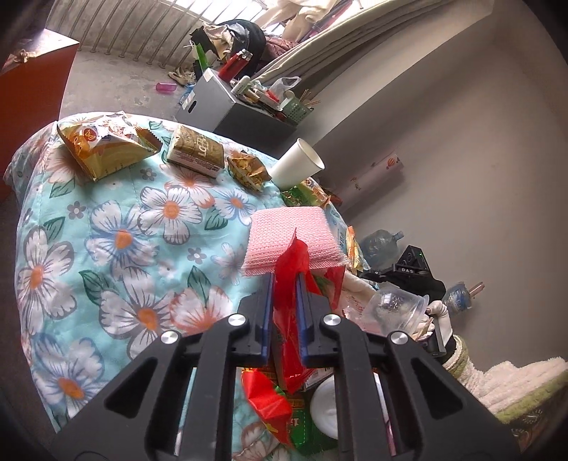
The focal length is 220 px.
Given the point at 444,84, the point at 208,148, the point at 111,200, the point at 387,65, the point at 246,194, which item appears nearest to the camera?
the point at 111,200

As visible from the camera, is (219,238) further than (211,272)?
Yes

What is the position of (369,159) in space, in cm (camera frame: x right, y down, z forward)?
(73.2, -58.1, 176.8)

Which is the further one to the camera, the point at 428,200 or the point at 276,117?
the point at 428,200

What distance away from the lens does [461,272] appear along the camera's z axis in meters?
1.462

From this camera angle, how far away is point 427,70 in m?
1.035

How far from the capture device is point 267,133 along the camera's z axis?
3.817 ft

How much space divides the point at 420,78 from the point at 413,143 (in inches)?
23.39

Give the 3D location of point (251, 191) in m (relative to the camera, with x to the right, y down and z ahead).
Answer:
(-0.051, -0.050, 0.316)

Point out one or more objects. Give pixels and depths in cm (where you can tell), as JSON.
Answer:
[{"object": "brown packet", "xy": [197, 153], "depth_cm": 23.4}, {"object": "crumpled wrapper", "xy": [247, 170], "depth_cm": 30.1}, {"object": "clear plastic cup", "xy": [401, 309]}, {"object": "floral cloth", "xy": [124, 231], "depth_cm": 14.0}, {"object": "red plastic bag", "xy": [289, 284]}, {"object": "cluttered grey box", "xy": [231, 106], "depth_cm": 81.9}]

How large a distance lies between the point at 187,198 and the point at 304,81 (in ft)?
4.787

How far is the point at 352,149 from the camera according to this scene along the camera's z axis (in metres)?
1.776

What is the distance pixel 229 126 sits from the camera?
92.6 cm

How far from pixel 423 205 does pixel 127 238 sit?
1.956 m

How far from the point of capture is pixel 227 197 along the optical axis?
254 millimetres

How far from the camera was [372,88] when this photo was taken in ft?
3.652

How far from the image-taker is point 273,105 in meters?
1.078

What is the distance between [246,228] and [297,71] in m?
1.354
